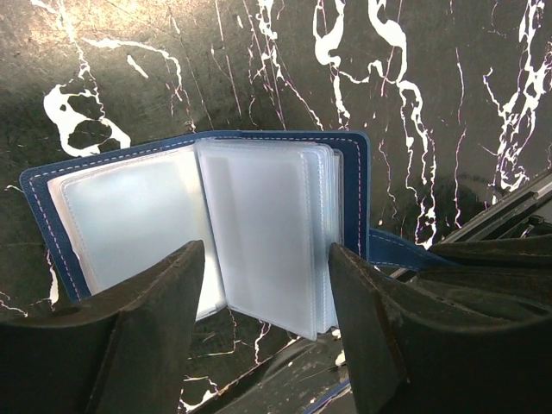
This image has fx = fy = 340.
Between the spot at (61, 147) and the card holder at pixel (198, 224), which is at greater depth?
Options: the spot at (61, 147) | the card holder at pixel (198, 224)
the card holder at pixel (198, 224)
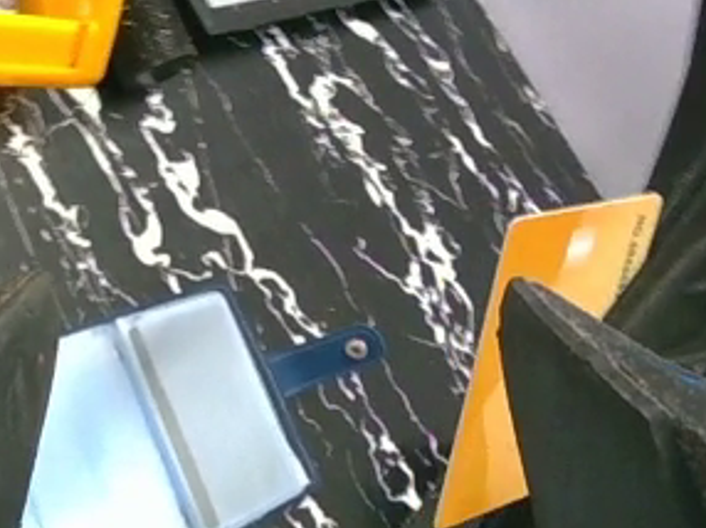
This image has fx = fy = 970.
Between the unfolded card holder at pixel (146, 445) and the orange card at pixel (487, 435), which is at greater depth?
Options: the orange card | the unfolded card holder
the unfolded card holder
